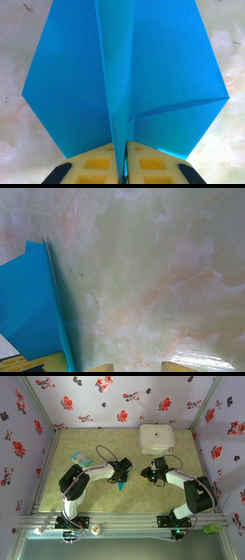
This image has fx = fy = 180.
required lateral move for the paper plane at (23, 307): left
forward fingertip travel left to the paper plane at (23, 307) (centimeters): 10
